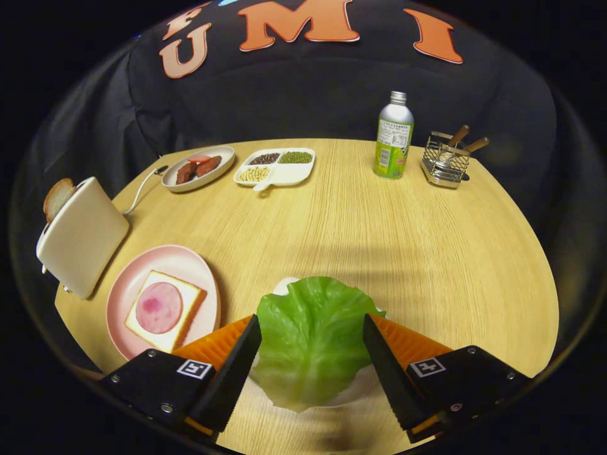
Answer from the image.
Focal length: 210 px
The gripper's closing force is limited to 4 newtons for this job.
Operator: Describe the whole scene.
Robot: A gripper with two black and orange fingers is at a green lettuce leaf over a light wooden table. Around it are a pink plate with bread and a round pink slice, a white toaster, a dish of food, a divided tray, a bottle and a small wire basket. Dark fabric hangs behind the table, with large orange letters on it.
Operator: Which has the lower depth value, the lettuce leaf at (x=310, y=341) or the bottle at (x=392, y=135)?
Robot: the lettuce leaf
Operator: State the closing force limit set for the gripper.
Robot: The closing force limit is 4 newtons.
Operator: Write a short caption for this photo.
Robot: A gripper reaches a lettuce leaf on a wooden table set with sandwich ingredients.
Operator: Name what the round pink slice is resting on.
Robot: A square slice of bread.
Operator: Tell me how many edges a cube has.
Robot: A cube has 12 edges.
